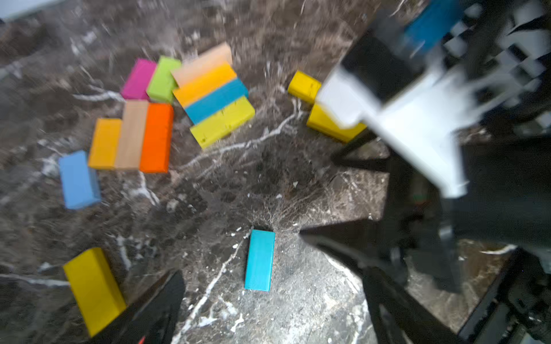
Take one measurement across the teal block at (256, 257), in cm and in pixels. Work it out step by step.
Physical size ≈ 3.1 cm
Edges: (246, 257), (273, 259)
Size in the image = √((273 − 246)² + (259 − 257)²) = 27 px
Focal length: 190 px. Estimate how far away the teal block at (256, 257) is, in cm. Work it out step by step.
Depth = focal length × physical size / size in the image = 190 × 3.1 / 27 = 21.8 cm
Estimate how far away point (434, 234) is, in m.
0.09
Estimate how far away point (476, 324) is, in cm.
24.2
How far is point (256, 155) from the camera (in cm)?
27.3
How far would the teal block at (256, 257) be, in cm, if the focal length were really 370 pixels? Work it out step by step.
Depth = focal length × physical size / size in the image = 370 × 3.1 / 27 = 42.5 cm
